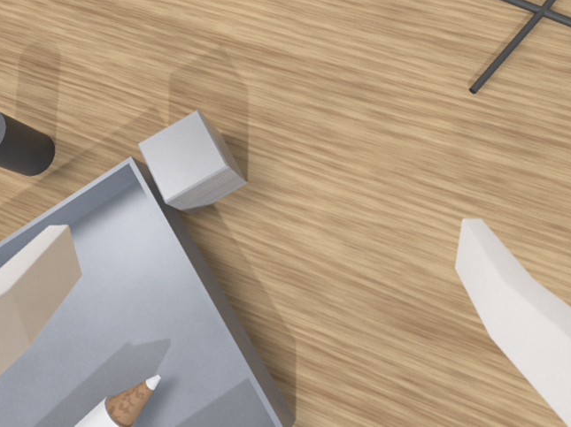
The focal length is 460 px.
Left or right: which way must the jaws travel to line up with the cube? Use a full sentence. For alignment with the cube, the direction of travel is left.
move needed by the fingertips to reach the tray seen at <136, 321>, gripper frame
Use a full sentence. In the end effector's own frame, reaching the tray takes a move of 75 mm to the left, 91 mm down and 77 mm forward.
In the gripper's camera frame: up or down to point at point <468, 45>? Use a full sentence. In the camera picture, the jaws need to travel toward point <468, 45> by going up.
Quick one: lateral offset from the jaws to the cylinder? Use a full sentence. The off-center distance of the cylinder from the gripper centerline is 134 mm to the left.
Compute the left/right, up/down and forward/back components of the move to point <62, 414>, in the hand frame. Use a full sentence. In gripper coordinates, the offset from the fingertips to point <62, 414> is 109 mm to the left, 127 mm down and 54 mm forward.
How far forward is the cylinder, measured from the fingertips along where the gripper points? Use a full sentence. Depth-wise, along the approach, the cylinder lies in front of the fingers by 122 mm.
